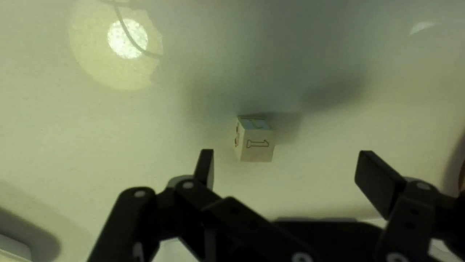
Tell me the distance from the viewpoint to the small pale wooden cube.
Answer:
The camera is 216 mm from the small pale wooden cube.
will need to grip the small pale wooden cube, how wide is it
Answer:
34 mm, roughly.
